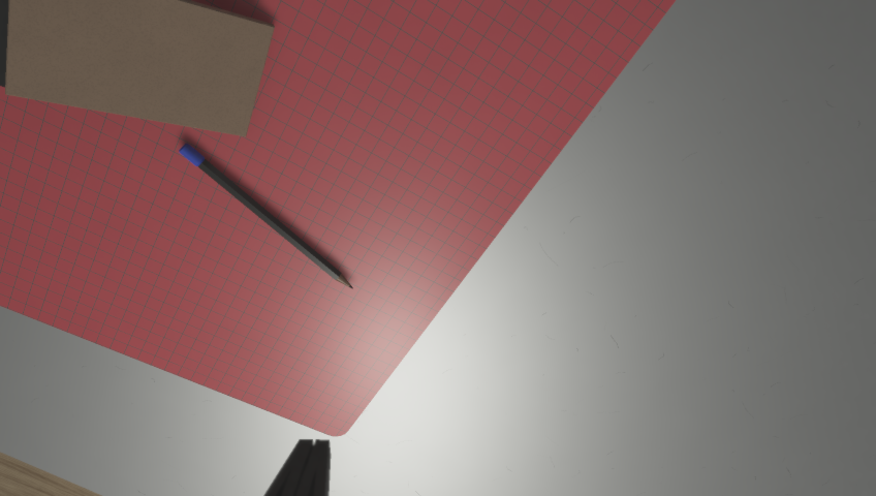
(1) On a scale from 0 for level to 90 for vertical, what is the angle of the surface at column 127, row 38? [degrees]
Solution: about 25°
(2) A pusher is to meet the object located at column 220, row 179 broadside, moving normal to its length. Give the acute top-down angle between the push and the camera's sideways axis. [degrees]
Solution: about 41°
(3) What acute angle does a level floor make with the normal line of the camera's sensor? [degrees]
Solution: about 59°
